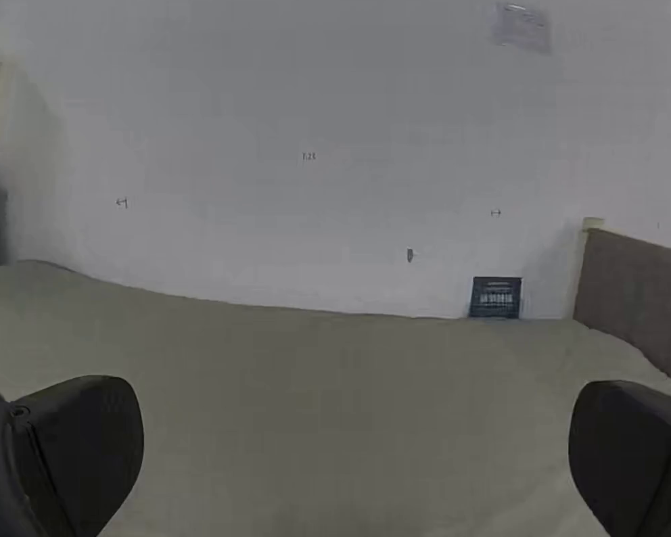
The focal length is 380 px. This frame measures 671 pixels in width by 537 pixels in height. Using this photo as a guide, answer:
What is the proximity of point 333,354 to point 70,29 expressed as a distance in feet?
4.790

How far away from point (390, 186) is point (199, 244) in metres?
0.634

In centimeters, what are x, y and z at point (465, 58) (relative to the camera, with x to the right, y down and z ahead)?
(40.7, -64.5, 102.4)

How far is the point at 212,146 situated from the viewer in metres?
1.123

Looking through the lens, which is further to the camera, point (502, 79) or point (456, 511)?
point (502, 79)

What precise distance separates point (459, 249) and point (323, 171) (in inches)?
19.40

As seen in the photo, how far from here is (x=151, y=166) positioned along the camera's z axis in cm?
114.5

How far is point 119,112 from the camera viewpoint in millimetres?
1104

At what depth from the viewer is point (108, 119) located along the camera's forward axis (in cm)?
111.0

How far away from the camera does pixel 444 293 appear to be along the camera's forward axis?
121.1 cm

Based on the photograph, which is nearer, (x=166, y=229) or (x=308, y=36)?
(x=308, y=36)

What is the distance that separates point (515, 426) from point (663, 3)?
1.683 metres

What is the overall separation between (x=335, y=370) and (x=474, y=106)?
2.858 ft

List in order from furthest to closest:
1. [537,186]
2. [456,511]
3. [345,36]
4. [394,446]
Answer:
[537,186], [345,36], [394,446], [456,511]

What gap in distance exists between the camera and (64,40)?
1.037 m

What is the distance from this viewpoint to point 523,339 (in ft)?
3.251

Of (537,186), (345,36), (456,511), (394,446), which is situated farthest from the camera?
(537,186)

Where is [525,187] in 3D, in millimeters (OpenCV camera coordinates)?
(612, -247, 1119)

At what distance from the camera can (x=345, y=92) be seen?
1.070m

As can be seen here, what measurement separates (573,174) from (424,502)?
1.122 metres

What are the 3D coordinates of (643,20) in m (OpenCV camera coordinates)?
(1.192, -0.895, 0.928)

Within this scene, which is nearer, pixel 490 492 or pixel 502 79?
pixel 490 492

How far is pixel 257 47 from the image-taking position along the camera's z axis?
1.042m
